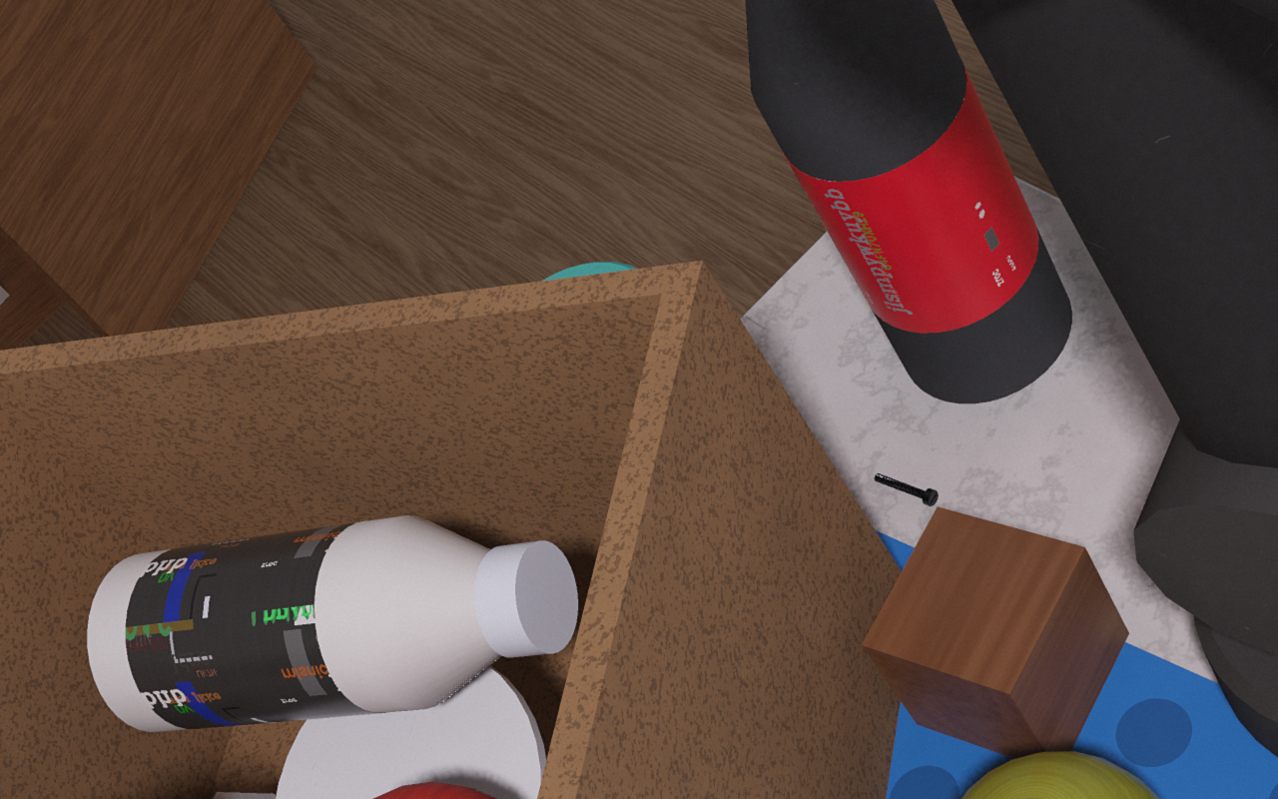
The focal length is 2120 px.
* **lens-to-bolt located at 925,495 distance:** 68 centimeters
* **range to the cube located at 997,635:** 59 centimeters
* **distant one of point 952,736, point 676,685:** Point 952,736
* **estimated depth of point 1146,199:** 42 centimeters
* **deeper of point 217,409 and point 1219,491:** Point 217,409
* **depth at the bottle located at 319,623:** 57 centimeters
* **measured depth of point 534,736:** 58 centimeters
